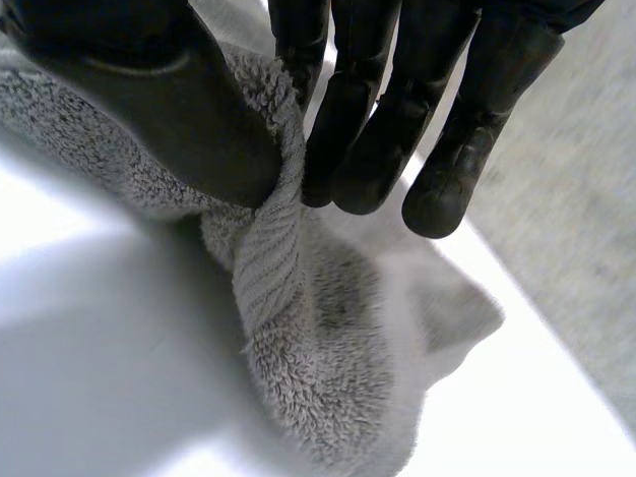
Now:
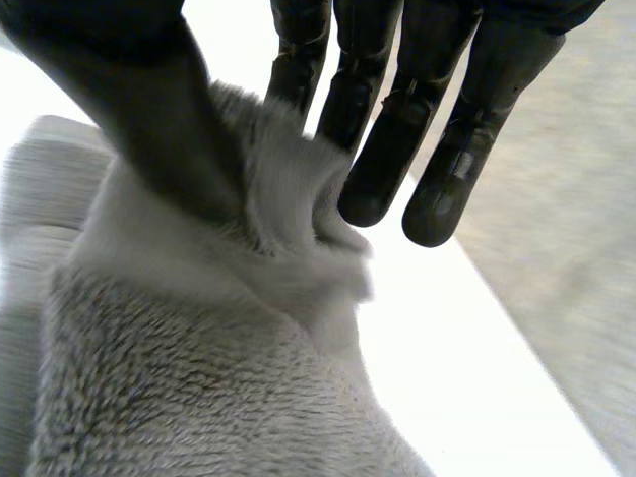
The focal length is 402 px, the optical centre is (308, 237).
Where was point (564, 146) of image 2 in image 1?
out of view
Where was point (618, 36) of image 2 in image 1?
out of view
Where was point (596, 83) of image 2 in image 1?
out of view
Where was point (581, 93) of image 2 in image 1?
out of view
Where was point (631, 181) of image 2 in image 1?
out of view
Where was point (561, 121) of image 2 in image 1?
out of view
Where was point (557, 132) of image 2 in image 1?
out of view
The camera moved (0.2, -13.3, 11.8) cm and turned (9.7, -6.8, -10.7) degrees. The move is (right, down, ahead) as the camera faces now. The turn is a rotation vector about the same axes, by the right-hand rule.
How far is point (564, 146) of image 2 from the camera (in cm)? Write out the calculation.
Same point in image 1: out of view, so can't triangulate
Estimated depth ≈ 55.6 cm
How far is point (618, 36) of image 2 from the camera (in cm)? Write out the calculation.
Same point in image 1: out of view, so can't triangulate
Estimated depth ≈ 52.9 cm
